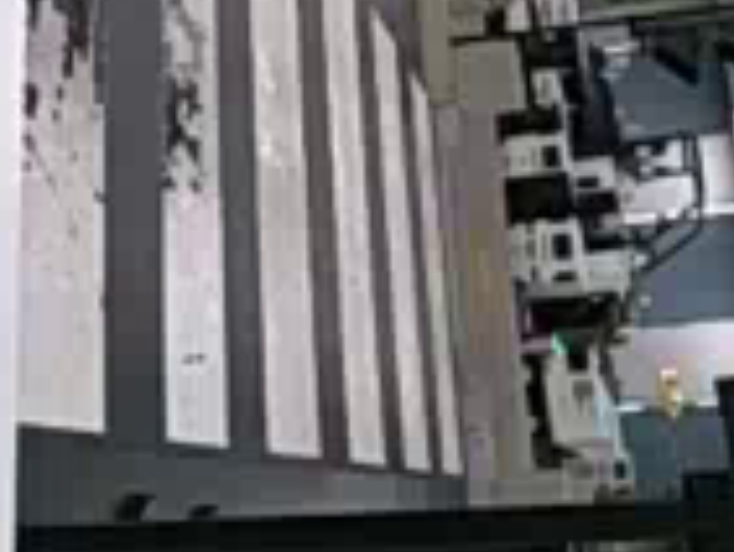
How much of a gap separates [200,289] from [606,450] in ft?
23.76

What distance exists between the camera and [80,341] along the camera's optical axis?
2311mm

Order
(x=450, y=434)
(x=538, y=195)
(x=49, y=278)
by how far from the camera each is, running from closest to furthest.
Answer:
(x=49, y=278) < (x=450, y=434) < (x=538, y=195)

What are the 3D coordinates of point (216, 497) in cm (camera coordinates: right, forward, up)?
(-40.2, 298.8, -56.7)

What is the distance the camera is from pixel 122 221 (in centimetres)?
254.7

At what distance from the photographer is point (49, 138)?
2.24 m

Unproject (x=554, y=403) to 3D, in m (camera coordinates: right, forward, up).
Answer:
(1.480, 9.713, -1.010)

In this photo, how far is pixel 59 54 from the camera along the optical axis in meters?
2.32

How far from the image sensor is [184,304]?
2.88m

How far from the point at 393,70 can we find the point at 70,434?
412.6 cm

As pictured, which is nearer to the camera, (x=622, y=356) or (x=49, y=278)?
(x=49, y=278)

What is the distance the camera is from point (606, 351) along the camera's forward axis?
32.475 feet

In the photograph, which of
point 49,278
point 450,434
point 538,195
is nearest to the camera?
point 49,278

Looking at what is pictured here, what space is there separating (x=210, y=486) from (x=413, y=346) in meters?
2.88

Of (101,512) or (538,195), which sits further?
(538,195)

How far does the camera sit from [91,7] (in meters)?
2.49

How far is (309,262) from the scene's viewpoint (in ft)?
13.28

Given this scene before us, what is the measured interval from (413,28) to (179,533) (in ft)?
18.04

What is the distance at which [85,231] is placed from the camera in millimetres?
2366

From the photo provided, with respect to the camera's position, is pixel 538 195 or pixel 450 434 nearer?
pixel 450 434

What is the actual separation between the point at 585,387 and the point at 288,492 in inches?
255.87

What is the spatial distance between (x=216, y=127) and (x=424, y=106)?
367.7 centimetres

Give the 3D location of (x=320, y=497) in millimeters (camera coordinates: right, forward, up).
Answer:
(-174, 3908, -731)
